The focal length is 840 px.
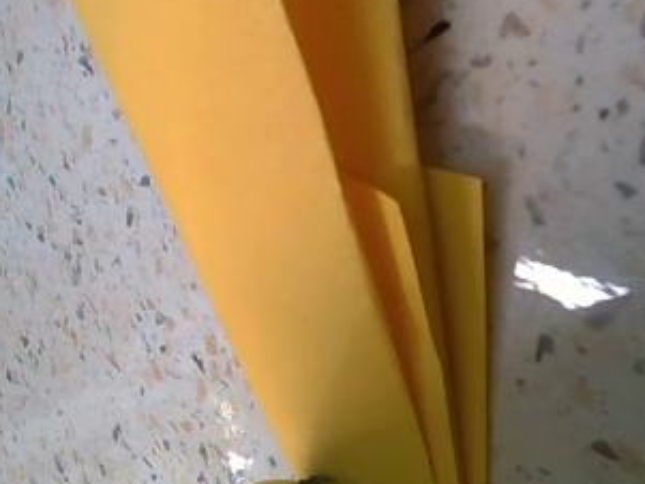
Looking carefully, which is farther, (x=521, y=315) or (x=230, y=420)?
(x=230, y=420)

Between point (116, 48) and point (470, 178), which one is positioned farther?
point (116, 48)

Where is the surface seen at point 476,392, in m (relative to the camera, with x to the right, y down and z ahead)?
(0.013, 0.013, 0.074)

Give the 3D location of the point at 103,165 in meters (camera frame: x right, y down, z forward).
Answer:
(-0.031, -0.011, 0.119)

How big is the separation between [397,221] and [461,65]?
0.55 inches

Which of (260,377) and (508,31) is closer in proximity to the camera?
(508,31)

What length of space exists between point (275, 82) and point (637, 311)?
0.118 feet

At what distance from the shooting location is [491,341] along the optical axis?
0.239 ft

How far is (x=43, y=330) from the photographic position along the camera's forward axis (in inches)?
6.06

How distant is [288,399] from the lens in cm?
9.2

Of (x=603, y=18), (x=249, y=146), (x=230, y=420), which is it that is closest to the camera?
(x=603, y=18)

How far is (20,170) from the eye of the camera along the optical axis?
0.143 meters

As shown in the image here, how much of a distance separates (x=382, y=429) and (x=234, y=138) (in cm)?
3.2

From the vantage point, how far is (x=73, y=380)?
0.149 meters

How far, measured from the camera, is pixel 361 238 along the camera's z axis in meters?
0.075

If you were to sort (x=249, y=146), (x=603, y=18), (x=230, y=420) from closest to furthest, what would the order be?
1. (x=603, y=18)
2. (x=249, y=146)
3. (x=230, y=420)

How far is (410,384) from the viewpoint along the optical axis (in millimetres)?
77

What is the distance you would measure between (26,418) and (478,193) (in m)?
0.136

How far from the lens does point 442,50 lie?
68 millimetres

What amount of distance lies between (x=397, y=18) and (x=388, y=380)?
0.033m

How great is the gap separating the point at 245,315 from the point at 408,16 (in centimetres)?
3.9

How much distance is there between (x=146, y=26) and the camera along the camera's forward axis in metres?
0.087

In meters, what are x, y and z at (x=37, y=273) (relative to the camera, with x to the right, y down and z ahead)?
(-0.051, 0.006, 0.149)
